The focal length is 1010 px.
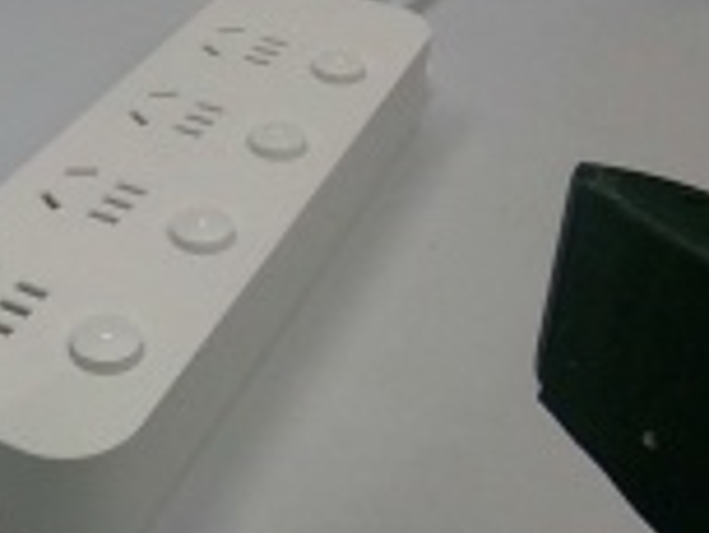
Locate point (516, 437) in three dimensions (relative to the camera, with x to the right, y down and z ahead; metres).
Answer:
(0.034, 0.038, 0.235)

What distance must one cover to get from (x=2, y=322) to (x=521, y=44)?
0.243m

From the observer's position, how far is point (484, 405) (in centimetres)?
24.1

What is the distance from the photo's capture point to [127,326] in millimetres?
200

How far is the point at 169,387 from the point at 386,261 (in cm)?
9.9

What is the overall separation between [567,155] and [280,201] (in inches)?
4.64

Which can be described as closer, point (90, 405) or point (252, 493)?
point (90, 405)

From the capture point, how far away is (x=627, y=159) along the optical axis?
329 millimetres

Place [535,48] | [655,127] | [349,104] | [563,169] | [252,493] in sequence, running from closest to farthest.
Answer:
[252,493] → [349,104] → [563,169] → [655,127] → [535,48]

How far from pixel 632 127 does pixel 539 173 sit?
0.143 ft

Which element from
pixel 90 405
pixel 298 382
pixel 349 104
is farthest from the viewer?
pixel 349 104

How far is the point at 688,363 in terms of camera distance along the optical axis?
0.312 feet

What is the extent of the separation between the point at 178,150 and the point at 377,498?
0.099 m

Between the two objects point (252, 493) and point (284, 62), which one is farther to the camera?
point (284, 62)

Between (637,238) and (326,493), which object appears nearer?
(637,238)

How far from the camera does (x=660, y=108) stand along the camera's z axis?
354 mm

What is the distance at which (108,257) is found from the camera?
0.218 m

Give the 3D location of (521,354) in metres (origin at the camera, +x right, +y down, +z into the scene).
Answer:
(0.038, 0.021, 0.256)

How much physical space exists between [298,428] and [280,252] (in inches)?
1.57

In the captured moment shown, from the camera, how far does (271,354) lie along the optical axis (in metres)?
0.245

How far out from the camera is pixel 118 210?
9.12 inches

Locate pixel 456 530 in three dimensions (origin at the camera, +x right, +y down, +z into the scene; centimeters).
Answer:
(1.9, 5.3, 21.2)

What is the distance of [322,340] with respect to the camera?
0.250 m
